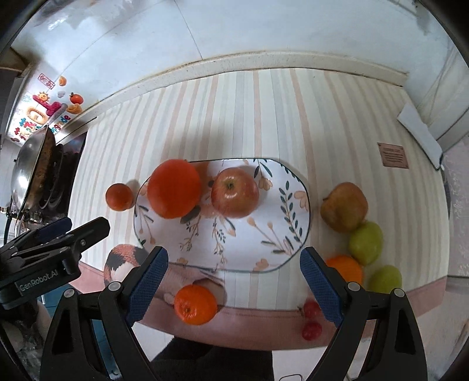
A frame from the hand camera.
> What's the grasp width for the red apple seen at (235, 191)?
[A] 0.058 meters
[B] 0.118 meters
A
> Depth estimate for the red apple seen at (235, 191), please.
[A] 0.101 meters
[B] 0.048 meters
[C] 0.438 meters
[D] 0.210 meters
D
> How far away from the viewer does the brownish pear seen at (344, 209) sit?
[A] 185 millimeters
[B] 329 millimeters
A
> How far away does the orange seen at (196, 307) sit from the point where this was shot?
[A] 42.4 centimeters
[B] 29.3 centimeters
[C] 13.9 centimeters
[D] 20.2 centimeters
D
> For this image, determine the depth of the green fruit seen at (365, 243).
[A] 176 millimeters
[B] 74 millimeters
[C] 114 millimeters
A
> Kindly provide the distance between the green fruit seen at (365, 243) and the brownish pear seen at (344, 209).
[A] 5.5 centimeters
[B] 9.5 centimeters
A
